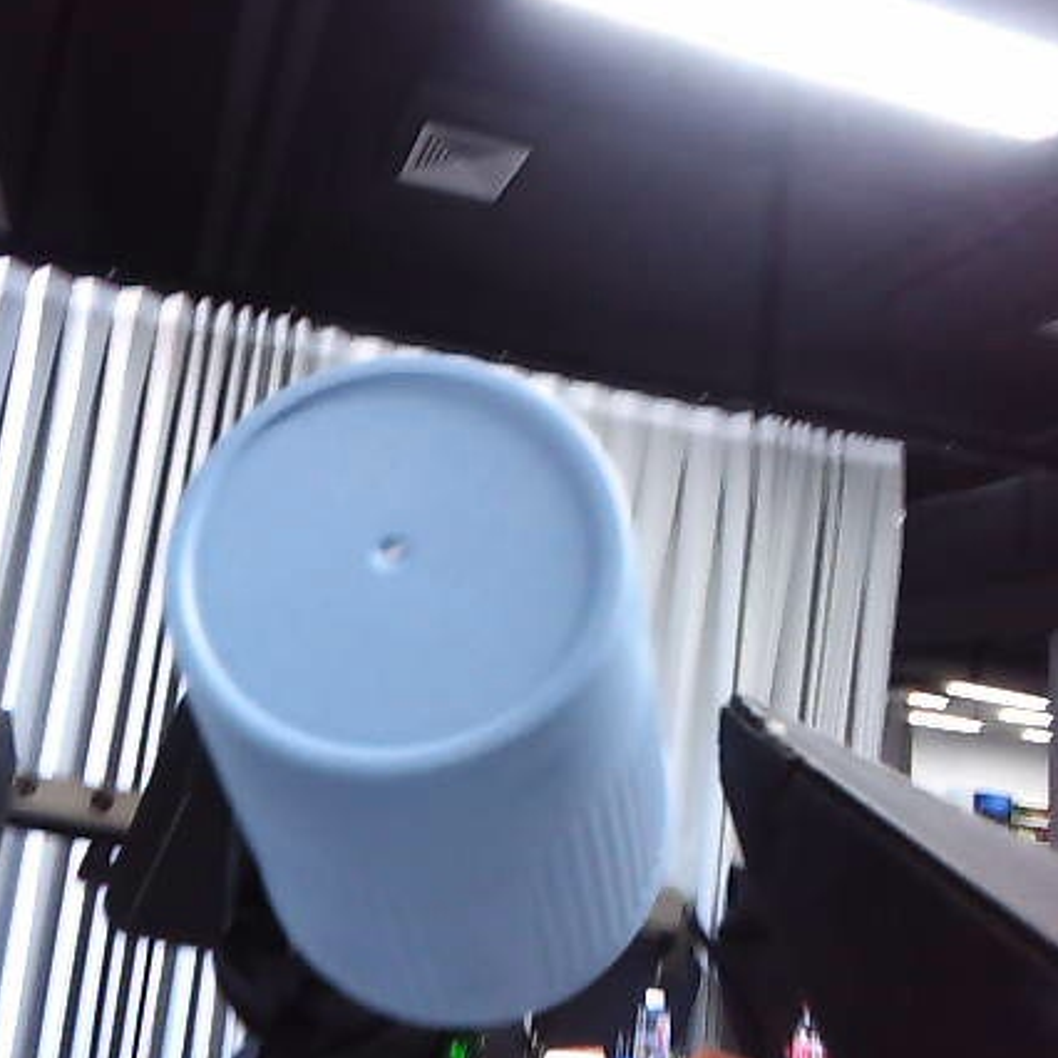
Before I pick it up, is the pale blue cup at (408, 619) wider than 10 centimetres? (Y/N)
N

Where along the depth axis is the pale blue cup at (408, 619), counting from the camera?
Looks like 13 centimetres.

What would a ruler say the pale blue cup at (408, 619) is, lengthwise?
About 9 centimetres, I think.

